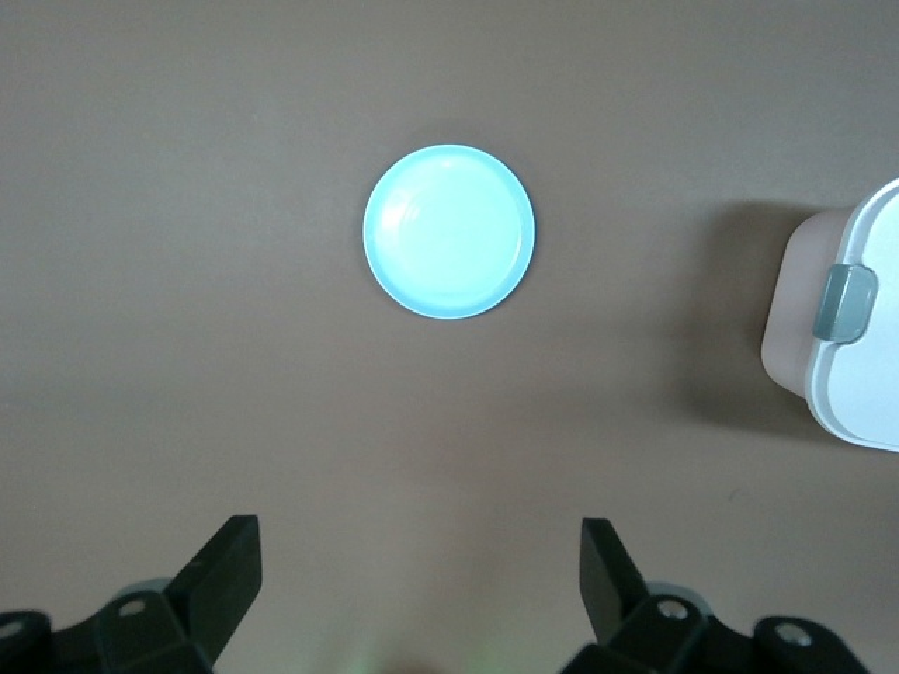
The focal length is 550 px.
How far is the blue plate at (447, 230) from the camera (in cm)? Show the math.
Real size ≈ 18.5 cm
Edge pixels: (449, 145), (449, 318)
Size in the image = 318 - 145 = 173 px
Distance from the camera = focal length · real size / size in the image = 550 · 18.5 / 173 = 58.8 cm
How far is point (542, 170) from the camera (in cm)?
59.3
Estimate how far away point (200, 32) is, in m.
0.580
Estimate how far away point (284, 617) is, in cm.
69.2
